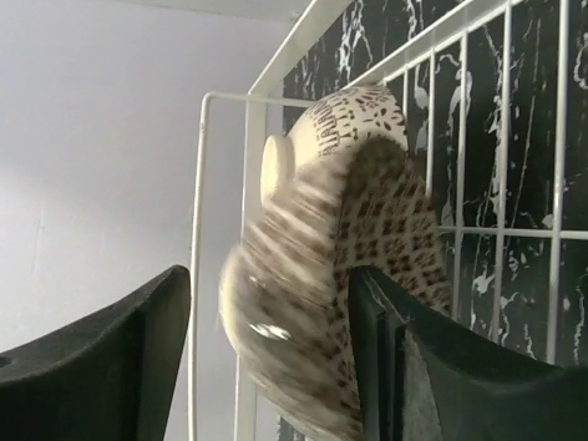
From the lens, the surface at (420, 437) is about 8.1 centimetres away.
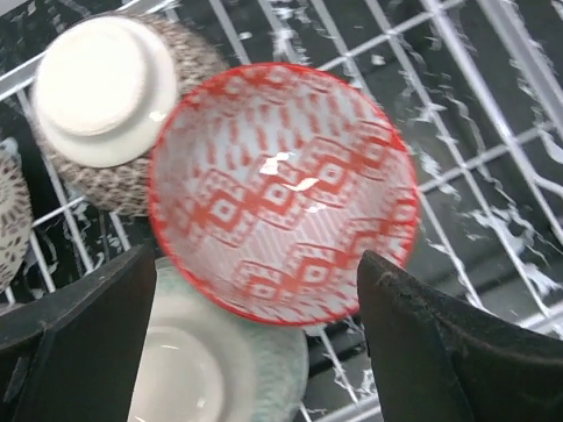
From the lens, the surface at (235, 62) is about 30.6 centimetres away.
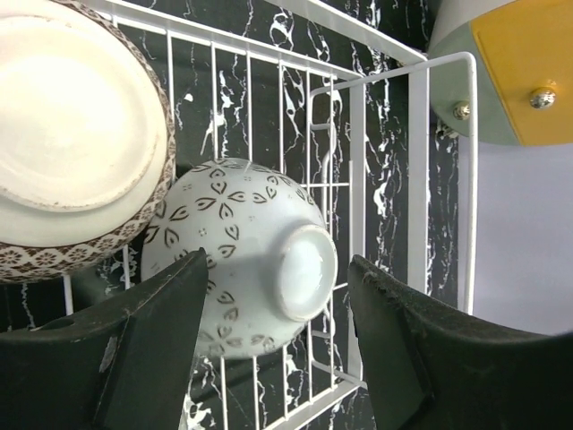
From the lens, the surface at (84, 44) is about 10.0 centimetres away.
